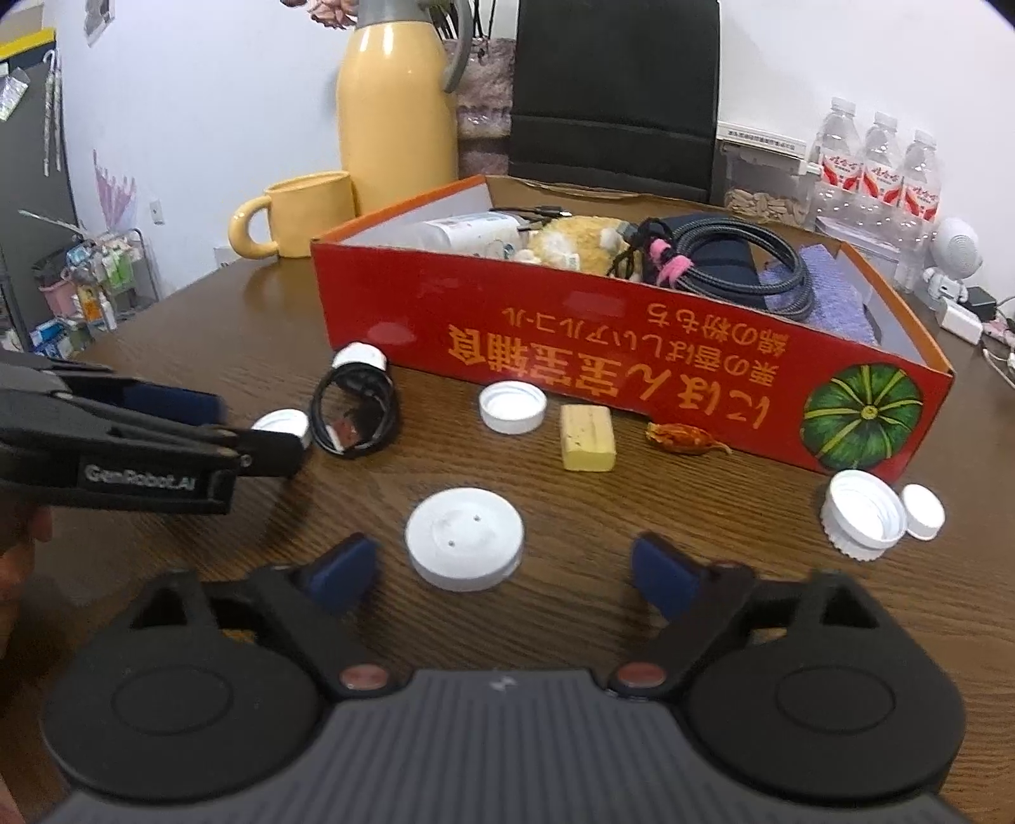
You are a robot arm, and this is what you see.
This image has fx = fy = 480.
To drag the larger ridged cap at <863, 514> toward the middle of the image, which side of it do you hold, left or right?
Left
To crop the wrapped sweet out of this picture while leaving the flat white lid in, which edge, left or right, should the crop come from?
Right
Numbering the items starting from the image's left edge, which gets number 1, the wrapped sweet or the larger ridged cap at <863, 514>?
The wrapped sweet
